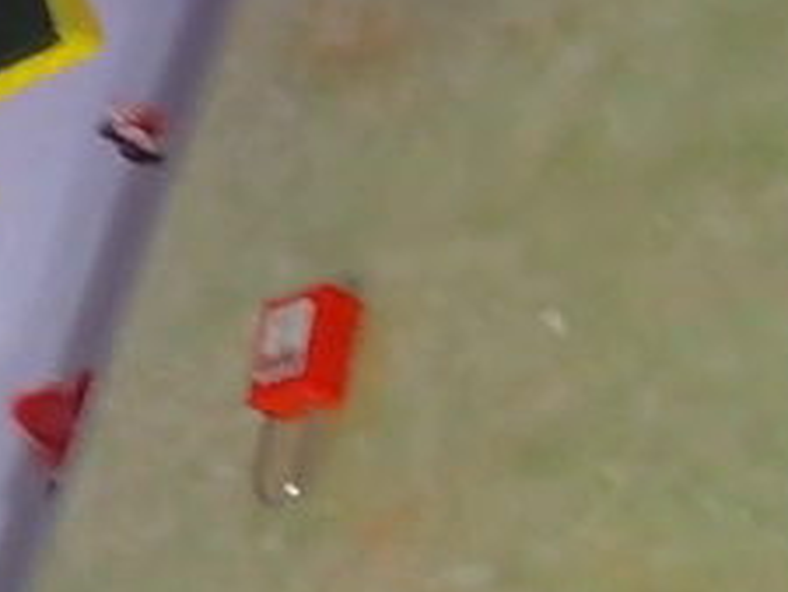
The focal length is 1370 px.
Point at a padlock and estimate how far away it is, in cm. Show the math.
Position in the image: (306, 327)
Opposite edges: (276, 504), (316, 287)
Size in the image = √((316 − 276)² + (504 − 287)²) = 221 px
True size ≈ 8.5 cm
Depth = focal length × true size / size in the image = 1370 × 8.5 / 221 = 52.7 cm
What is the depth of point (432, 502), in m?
0.459
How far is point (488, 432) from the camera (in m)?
0.448
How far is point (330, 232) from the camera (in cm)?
56.7
